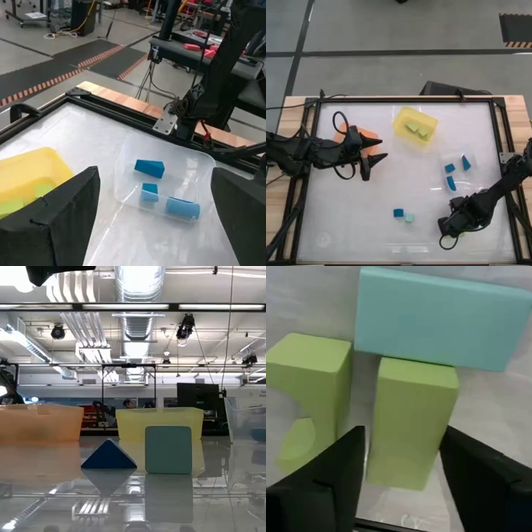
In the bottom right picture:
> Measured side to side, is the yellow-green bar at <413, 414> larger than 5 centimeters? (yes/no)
No
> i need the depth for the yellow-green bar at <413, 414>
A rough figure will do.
9 centimeters
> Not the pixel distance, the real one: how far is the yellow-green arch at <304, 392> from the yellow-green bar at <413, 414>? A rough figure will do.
4 centimeters
